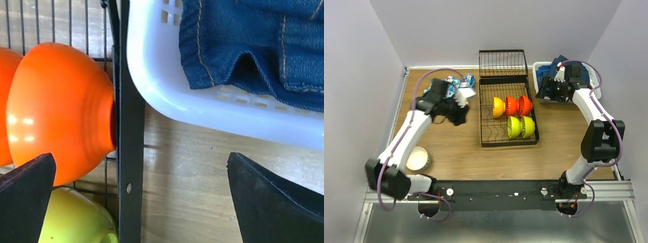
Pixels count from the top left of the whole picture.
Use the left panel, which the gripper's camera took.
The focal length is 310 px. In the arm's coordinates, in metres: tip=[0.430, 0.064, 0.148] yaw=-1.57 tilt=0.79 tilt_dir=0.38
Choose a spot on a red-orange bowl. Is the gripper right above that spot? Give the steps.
Red-orange bowl: at (57, 119)
Where the gripper would land: (196, 122)
Gap right in the picture: about -0.068 m
Gap up in the picture: about 0.014 m
Picture right, in the arm's axes = (cos(yaw), sin(yaw)) = (cos(-1.57), sin(-1.57)) = (0.001, -1.000)
Picture up, in the arm's axes = (-sin(yaw), cos(yaw)) = (1.000, 0.001)
Move = gap right * picture right + gap up * picture up = -0.068 * (0.001, -1.000) + 0.014 * (1.000, 0.001) = (0.014, 0.068) m
New position = tip + move = (0.430, 0.064) + (0.014, 0.068) = (0.444, 0.132) m
Distance to move = sqrt(0.014^2 + 0.068^2) = 0.069 m
Lined up (within 0.02 m)? 0.069 >= 0.02, so no
